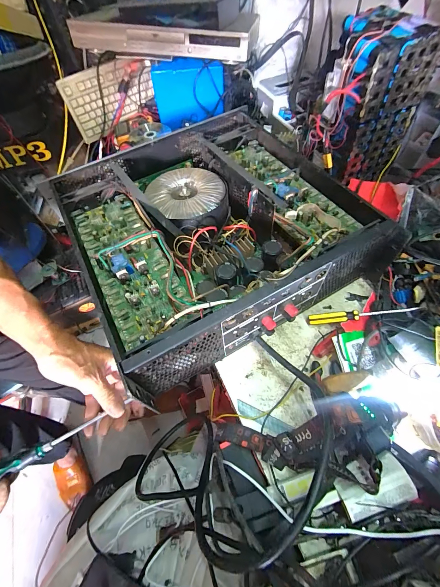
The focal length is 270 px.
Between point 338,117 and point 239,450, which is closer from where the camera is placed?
point 239,450

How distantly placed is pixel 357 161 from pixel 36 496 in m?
1.301

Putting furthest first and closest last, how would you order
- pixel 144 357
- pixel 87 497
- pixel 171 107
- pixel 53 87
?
pixel 53 87 > pixel 171 107 > pixel 87 497 > pixel 144 357

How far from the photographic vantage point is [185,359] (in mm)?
359

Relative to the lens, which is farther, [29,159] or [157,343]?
[29,159]

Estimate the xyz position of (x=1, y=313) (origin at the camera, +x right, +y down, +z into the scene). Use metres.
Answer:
(-0.274, 0.025, 0.336)

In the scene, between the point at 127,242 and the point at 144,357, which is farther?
the point at 127,242

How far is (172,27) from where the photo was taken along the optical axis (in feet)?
1.933

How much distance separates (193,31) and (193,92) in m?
0.134

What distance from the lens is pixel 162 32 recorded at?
0.596 meters

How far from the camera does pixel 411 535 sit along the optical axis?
26.4cm

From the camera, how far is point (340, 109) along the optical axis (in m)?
0.460

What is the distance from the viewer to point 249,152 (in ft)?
1.872

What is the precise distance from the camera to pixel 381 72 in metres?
0.383

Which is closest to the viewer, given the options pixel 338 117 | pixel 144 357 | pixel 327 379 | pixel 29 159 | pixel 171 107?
pixel 144 357

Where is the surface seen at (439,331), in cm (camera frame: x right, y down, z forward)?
(29.4, 5.1, 35.9)

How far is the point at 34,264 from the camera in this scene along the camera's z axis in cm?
94.1

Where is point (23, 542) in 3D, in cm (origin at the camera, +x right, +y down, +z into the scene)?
(-58.4, 74.0, 79.6)

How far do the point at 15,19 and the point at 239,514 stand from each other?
116.0 cm

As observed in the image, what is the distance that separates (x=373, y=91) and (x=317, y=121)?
0.120 meters

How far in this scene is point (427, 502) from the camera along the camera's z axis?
306 millimetres

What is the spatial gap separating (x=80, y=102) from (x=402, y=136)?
79.9 centimetres

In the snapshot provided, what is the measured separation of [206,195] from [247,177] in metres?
0.084
